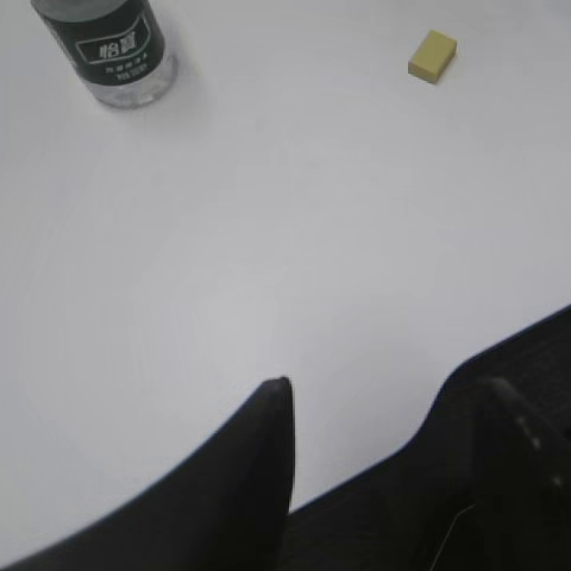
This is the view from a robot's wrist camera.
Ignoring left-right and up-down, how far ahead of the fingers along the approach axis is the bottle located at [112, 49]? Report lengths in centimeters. roughly 24.7 cm
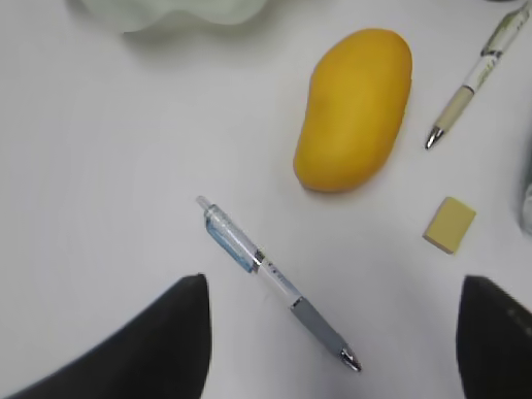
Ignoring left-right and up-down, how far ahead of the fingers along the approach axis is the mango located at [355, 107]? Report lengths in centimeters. roughly 20.1 cm
